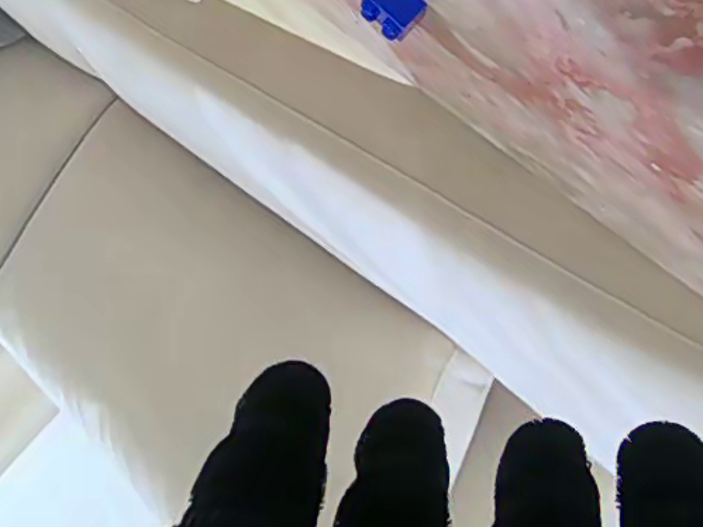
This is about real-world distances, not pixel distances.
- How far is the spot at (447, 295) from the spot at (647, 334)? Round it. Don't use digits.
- Thirteen centimetres.
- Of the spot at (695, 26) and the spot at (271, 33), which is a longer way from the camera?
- The spot at (271, 33).
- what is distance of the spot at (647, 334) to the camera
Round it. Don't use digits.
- Forty-eight centimetres.
